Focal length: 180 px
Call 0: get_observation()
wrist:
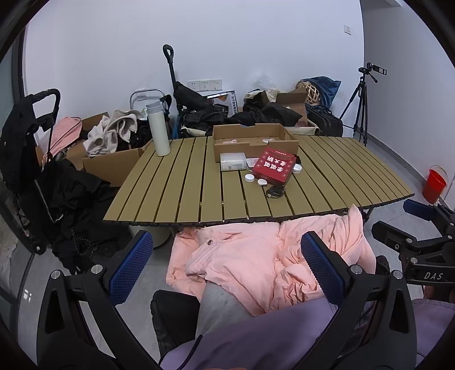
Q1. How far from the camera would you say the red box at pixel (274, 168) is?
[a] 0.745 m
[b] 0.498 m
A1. [b]

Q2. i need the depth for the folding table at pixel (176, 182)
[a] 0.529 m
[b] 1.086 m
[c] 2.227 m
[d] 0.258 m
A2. [a]

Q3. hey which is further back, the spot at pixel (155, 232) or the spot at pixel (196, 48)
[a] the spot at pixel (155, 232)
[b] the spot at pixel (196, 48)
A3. [b]

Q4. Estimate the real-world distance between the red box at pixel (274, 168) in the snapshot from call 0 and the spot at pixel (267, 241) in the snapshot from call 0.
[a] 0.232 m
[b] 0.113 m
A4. [a]

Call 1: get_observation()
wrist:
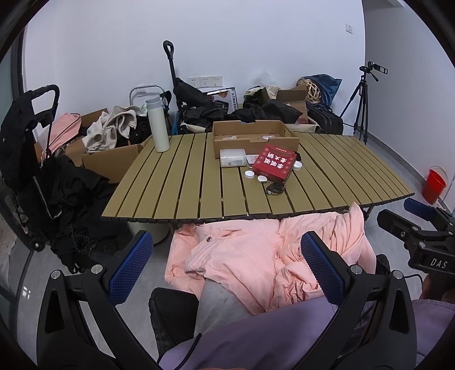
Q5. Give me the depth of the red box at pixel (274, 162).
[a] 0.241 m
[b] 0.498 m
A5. [b]

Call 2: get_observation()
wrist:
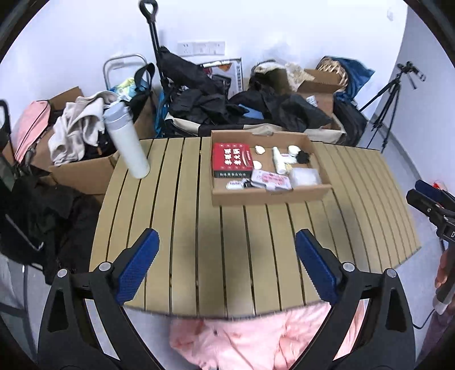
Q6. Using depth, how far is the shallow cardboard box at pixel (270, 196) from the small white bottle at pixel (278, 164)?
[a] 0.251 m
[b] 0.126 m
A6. [b]

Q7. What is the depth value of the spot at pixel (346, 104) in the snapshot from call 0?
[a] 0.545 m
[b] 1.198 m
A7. [b]

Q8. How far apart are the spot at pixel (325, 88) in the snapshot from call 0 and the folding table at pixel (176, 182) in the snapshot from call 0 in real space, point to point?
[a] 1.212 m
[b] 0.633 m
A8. [a]

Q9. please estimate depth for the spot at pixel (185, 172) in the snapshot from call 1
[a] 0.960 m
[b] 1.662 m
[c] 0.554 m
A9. [c]

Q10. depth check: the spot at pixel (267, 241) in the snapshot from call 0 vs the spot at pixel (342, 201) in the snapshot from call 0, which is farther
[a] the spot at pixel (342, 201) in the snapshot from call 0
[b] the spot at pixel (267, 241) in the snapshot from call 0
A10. [a]

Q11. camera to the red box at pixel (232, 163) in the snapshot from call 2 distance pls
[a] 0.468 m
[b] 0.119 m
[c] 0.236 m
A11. [a]

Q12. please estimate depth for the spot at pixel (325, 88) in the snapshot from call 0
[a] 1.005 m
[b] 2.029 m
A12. [a]

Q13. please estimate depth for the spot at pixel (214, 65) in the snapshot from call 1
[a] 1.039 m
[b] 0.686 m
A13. [a]

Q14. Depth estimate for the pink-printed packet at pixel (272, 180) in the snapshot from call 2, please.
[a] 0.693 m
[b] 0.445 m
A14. [b]

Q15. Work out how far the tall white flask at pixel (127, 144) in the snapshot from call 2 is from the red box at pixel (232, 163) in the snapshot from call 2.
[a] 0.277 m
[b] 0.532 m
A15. [a]

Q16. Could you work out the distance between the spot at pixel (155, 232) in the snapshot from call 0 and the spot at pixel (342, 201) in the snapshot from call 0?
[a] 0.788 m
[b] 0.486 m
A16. [a]

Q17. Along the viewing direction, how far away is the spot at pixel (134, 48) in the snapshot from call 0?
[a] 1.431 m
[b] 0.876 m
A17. [b]

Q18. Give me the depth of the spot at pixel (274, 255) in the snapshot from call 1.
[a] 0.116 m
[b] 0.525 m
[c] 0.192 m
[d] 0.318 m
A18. [d]

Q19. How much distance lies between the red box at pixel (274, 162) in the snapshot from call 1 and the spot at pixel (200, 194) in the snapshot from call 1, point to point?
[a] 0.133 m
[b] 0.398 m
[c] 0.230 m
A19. [c]

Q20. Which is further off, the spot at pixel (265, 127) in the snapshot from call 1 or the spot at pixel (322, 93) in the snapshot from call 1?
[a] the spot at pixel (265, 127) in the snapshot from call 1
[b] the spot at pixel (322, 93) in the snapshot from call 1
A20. [b]

